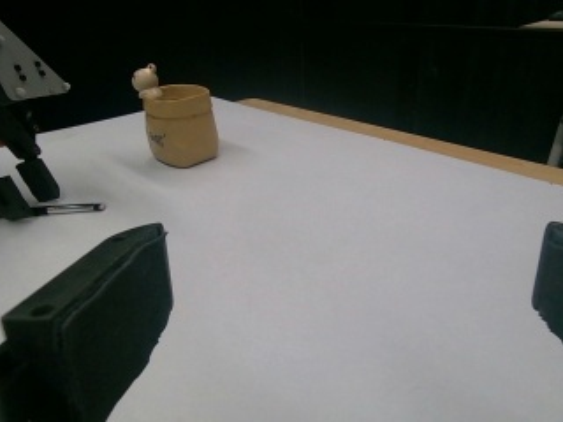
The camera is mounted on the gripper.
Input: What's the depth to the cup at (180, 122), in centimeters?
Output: 40.7 centimeters
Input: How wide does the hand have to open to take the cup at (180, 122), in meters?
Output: 0.075 meters
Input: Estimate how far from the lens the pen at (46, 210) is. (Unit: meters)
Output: 0.345 meters
